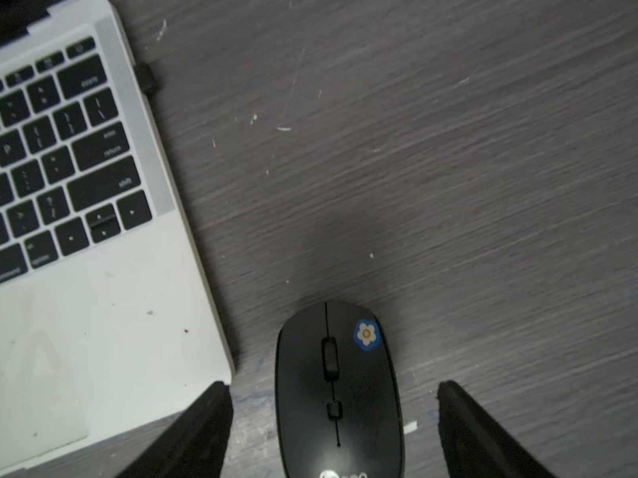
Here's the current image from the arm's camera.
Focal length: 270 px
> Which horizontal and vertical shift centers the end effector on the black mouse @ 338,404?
left 0.0in / down 0.5in
